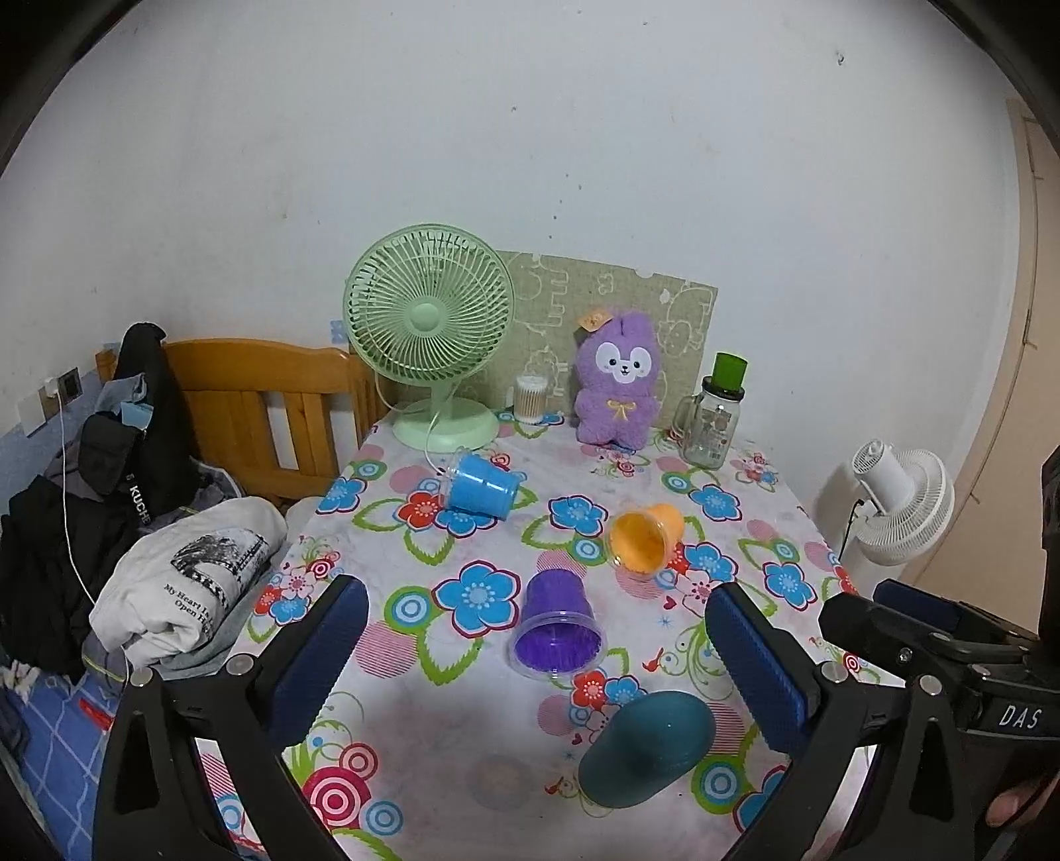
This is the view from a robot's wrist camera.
Q: If the jar at (x=712, y=417) is ranked as less distant from the camera than the teal cup at (x=646, y=748), is that ranking correct or wrong?
A: Wrong.
Q: Should someone behind the camera, looking the same way, grab the jar at (x=712, y=417) with their right or left hand if they want to reach across their body?
A: Left.
Q: When the jar at (x=712, y=417) is dragged toward the photo's centre, which side of it leads, left or right?
A: Left.
Q: Someone ordered these by distance from the lens, farthest first: the green fan at (x=430, y=338), then the teal cup at (x=646, y=748). Is that wrong or correct?
A: Correct.
Q: To approach the green fan at (x=430, y=338) from the side away from the teal cup at (x=646, y=748), do I come in from the left or right, in the camera view?
A: Left.
Q: From the camera's view, which of the two is not the rightmost: the orange cup at (x=644, y=538) or the blue cup at (x=480, y=485)?
A: The blue cup.
